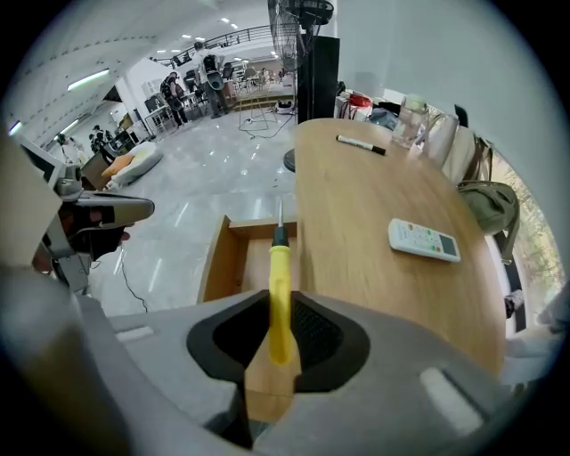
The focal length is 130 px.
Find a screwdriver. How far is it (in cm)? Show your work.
Pixel: (278, 272)
Endpoints: (269, 283), (291, 283)
Apparent size = 291 - 269 = 22 px
Actual size ≈ 1.9 cm
Depth = focal length * actual size / apparent size = 130 * 1.9 / 22 = 11.2 cm
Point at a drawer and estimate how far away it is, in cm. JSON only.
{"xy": [234, 259], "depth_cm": 27.9}
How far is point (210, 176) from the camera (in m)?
1.073
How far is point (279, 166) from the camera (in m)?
1.042
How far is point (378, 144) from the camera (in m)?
0.333
